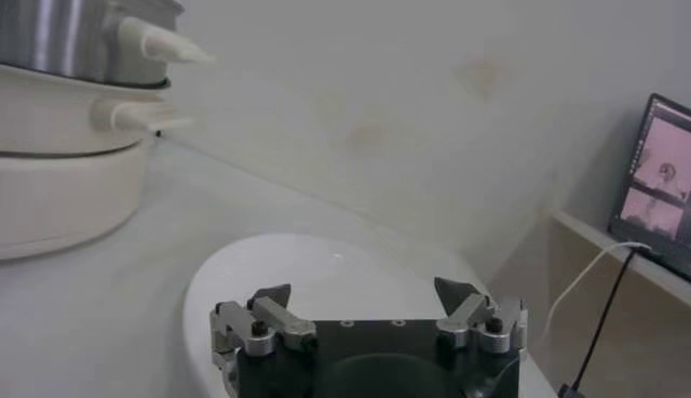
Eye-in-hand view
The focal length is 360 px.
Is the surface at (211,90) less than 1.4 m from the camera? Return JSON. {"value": true}
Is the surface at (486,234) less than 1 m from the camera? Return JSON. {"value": true}
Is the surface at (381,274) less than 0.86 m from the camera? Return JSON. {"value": true}
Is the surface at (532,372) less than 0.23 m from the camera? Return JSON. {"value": false}
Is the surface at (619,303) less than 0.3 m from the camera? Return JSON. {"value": false}
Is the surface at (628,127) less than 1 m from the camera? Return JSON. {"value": true}
